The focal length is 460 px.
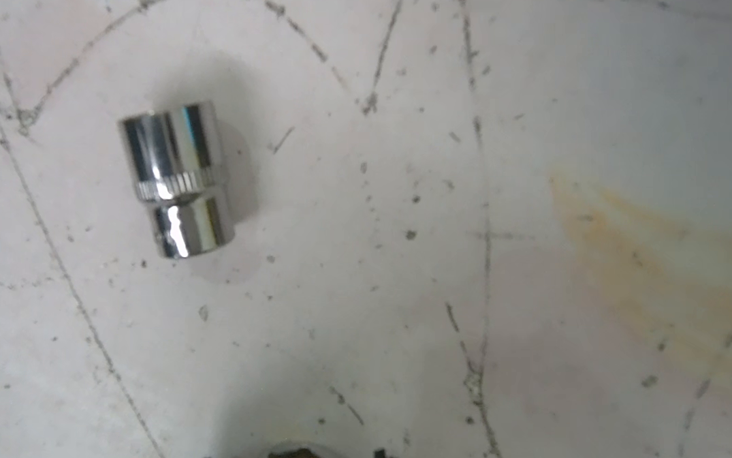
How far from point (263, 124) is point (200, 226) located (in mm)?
25

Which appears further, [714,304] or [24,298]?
[714,304]

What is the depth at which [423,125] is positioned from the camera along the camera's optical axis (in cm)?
9.9

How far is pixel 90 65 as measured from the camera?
86 millimetres

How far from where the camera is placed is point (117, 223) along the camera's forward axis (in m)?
0.090

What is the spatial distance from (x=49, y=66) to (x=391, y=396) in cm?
9.9

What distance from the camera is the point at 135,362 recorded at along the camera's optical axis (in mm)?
95

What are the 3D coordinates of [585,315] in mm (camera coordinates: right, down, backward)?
(46, 17, -110)

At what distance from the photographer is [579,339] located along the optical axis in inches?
4.35

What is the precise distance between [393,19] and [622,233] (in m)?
0.064

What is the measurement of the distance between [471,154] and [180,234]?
2.42 inches

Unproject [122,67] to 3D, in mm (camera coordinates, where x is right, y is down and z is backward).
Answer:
(-50, -31, -87)

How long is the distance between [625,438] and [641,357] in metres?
0.018

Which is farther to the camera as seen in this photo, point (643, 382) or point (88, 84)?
point (643, 382)

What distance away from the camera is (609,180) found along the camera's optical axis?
0.107 meters

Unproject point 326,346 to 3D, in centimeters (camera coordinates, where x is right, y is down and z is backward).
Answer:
(-0.9, 2.4, -10.2)

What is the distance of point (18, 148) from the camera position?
0.279 feet

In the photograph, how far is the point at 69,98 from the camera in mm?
86

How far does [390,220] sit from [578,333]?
0.157 feet

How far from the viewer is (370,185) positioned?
0.323ft

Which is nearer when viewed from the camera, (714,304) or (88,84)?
(88,84)
